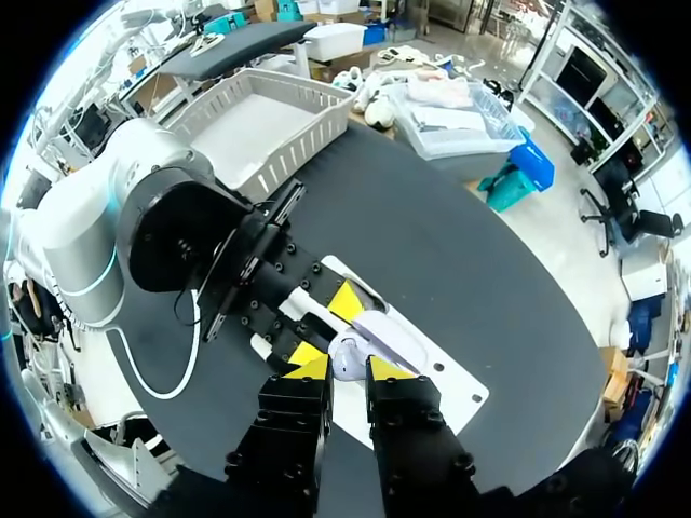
Could you work out the distance between the case at column 382, row 332 and pixel column 392, row 235?
22 centimetres.
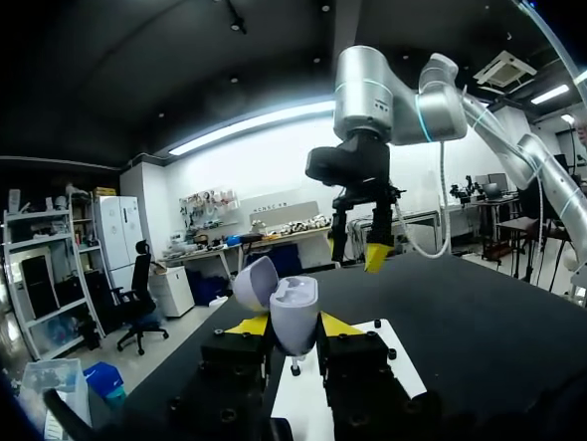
Could you work out the distance between pixel column 302, row 122 and the earbud case at column 294, row 310?
347 centimetres.
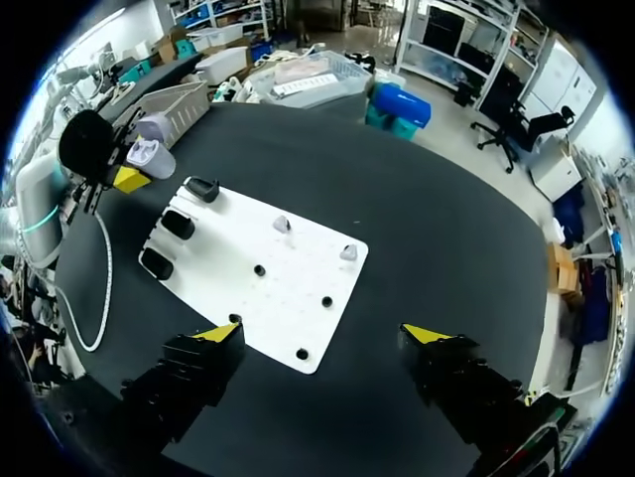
Could you work out the distance between the white board at column 288, row 282 and pixel column 315, row 188?
13 centimetres.
